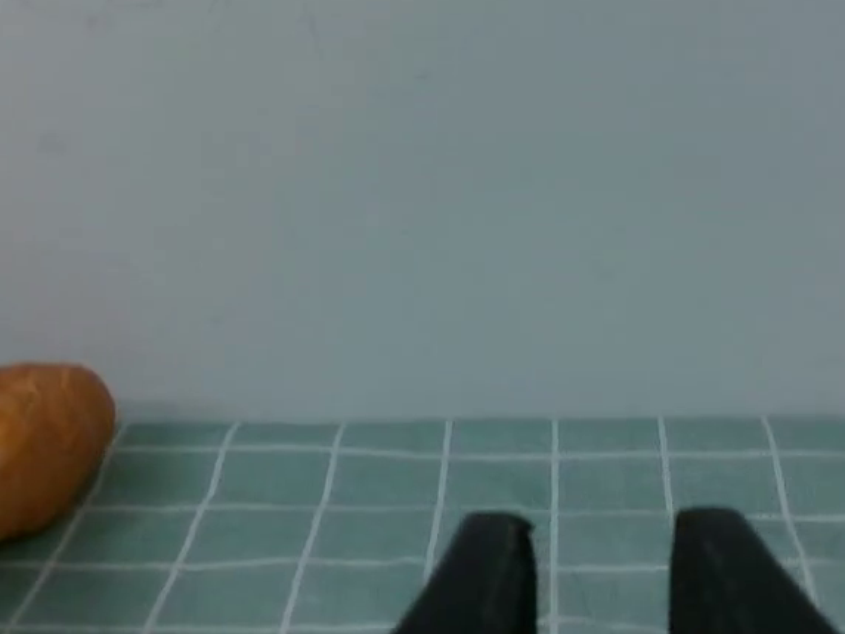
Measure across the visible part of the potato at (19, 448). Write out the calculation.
Real size ≈ 6.6 cm
Opposite edges: (15, 364), (25, 535)
Size in pixels = √((25 − 15)² + (535 − 364)²) = 171 px
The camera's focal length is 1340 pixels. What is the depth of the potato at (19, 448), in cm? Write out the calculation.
Depth = focal length × real size ÷ size in pixels = 1340 × 6.6 ÷ 171 = 51.7 cm
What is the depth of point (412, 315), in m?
0.59
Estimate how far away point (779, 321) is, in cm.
58.8
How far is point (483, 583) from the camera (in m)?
0.10
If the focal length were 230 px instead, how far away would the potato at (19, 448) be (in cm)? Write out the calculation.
Depth = focal length × real size ÷ size in pixels = 230 × 6.6 ÷ 171 = 8.9 cm
